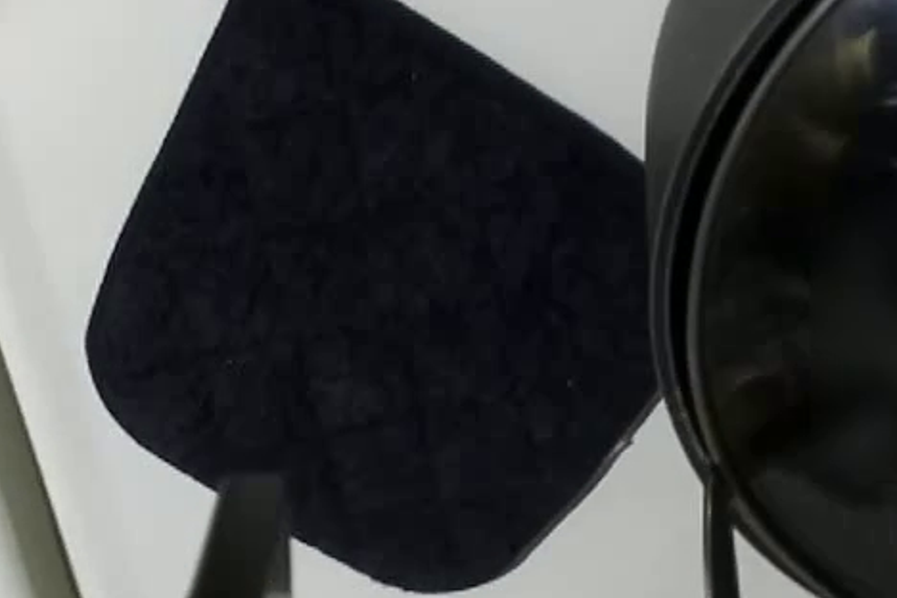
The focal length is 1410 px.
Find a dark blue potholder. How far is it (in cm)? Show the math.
Position in the image: (399, 269)
Opposite edges: (168, 135), (609, 467)
Size in the image = √((609 − 168)² + (467 − 135)²) = 552 px
Actual size ≈ 16.1 cm
Distance = focal length × actual size / size in the image = 1410 × 16.1 / 552 = 41.1 cm
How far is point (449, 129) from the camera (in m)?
0.37
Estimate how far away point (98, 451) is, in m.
0.46
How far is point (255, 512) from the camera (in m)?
0.15
